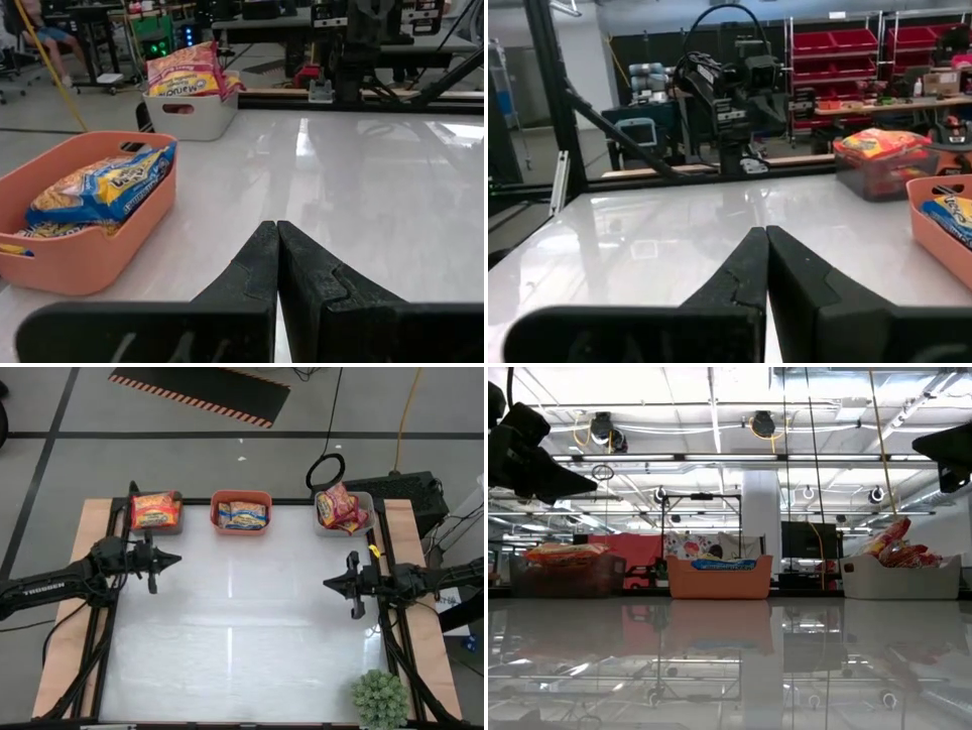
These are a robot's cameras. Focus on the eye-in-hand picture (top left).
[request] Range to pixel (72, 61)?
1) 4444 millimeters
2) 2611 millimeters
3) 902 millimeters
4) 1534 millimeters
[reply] 1
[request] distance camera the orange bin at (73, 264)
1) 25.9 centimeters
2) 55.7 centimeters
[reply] 1
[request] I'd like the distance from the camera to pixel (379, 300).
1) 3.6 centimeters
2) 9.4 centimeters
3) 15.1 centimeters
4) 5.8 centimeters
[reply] 4
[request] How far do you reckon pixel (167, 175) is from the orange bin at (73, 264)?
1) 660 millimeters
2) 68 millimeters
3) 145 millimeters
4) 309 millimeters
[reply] 3
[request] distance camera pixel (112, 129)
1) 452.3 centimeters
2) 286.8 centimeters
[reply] 2
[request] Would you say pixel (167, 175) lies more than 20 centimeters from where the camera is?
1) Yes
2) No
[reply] 1
